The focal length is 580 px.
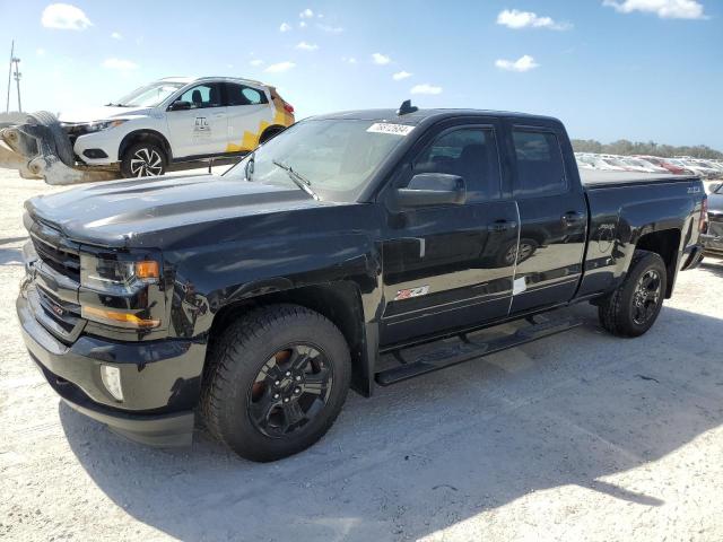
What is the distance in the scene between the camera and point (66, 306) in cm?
274

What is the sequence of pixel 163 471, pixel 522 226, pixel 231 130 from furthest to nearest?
1. pixel 231 130
2. pixel 522 226
3. pixel 163 471

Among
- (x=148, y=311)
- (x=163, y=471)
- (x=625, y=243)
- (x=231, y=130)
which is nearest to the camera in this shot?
(x=148, y=311)

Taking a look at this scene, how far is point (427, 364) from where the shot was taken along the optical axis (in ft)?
11.6

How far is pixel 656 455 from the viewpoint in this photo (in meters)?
3.32

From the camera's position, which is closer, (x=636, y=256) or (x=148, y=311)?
(x=148, y=311)

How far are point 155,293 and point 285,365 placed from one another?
2.63 feet

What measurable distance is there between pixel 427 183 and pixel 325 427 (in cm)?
146

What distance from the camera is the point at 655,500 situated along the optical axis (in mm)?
2893

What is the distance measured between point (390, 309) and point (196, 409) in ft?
3.88

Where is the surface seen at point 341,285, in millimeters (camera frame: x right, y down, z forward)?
(-106, 75, 3084)

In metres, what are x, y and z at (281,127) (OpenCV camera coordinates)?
(-1.51, -2.74, 10.97)

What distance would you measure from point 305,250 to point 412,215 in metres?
0.74

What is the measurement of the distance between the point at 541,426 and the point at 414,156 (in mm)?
1833

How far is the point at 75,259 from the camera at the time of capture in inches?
106

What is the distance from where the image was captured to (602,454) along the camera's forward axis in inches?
130

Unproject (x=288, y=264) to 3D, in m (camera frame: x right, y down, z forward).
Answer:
(-0.35, -0.03, 2.79)

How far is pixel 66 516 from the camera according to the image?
2590mm

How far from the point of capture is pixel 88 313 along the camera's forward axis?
2594 millimetres

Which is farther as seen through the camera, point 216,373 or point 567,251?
point 567,251

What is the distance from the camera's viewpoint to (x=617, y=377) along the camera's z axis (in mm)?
4367

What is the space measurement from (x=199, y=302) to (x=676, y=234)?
14.9ft

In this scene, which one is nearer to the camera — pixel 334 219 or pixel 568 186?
pixel 334 219
